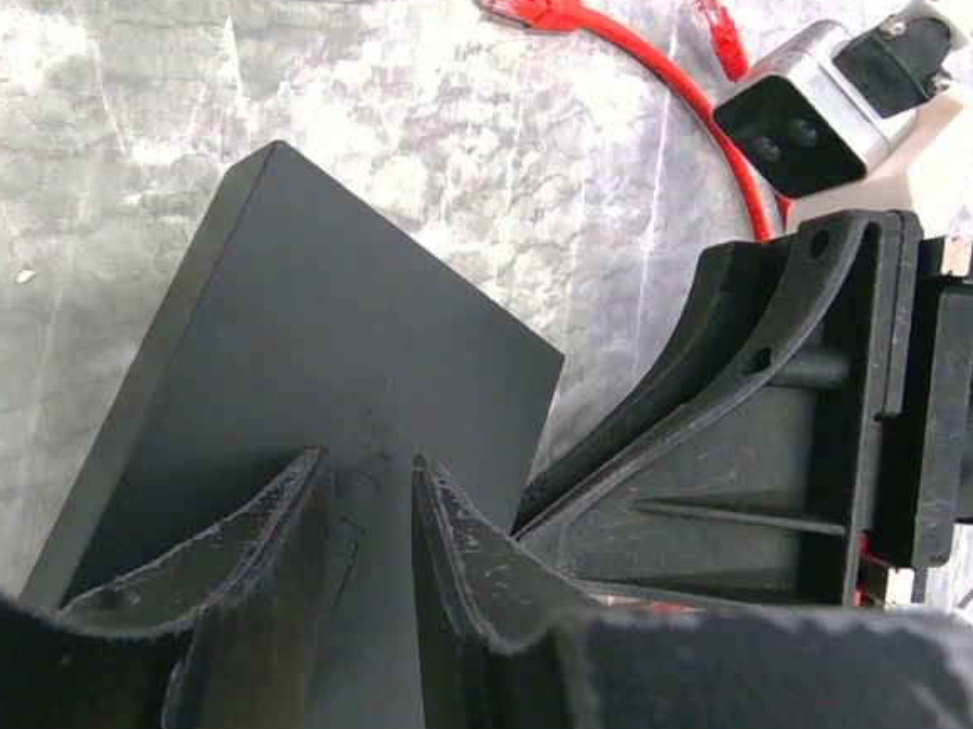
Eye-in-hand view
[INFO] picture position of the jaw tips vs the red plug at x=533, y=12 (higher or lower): lower
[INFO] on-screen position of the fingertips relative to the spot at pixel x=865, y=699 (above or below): above
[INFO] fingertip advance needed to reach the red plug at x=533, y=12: 15 centimeters
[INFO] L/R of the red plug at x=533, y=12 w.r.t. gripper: right
